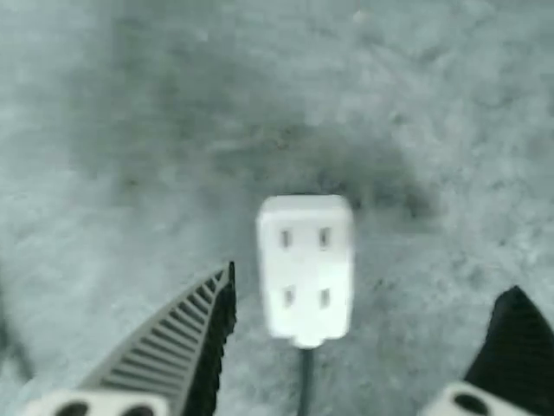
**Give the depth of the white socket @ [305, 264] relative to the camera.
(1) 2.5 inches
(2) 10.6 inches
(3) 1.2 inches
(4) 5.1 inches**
4

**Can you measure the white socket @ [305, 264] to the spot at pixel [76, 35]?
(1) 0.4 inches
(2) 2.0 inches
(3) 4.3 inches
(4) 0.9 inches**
3

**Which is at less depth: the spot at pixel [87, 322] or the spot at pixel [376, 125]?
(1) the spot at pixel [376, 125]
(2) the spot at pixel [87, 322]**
1

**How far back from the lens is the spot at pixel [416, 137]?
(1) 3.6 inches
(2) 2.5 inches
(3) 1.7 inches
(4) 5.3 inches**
4

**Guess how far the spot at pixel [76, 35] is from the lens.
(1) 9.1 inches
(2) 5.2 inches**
2

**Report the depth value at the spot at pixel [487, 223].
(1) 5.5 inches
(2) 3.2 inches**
1

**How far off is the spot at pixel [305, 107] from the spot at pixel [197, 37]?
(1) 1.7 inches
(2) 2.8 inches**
1

